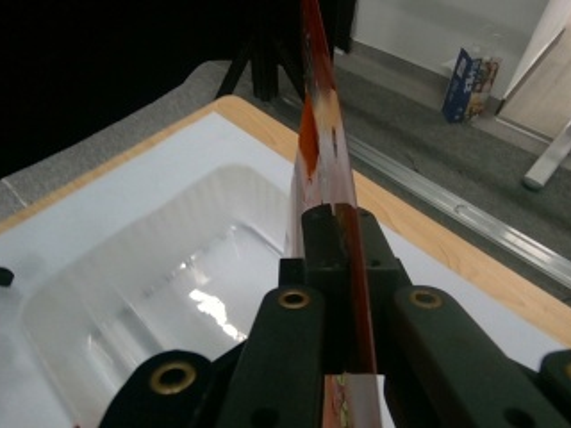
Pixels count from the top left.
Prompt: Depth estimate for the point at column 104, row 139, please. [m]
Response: approximately 1.45 m

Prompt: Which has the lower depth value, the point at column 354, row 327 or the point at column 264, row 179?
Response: the point at column 354, row 327

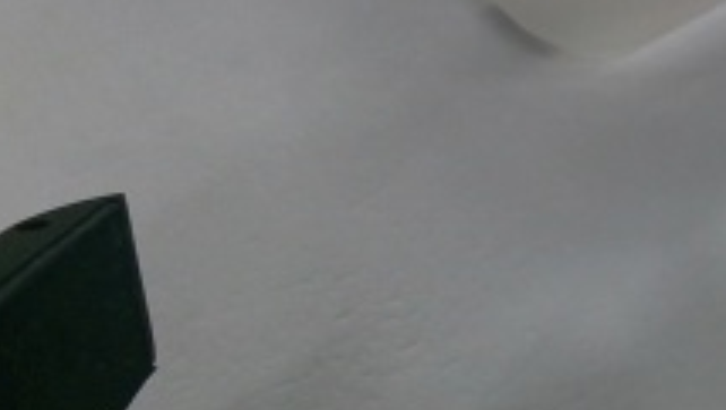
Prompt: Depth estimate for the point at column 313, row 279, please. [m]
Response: approximately 0.13 m

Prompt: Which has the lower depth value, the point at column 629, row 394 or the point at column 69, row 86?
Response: the point at column 629, row 394

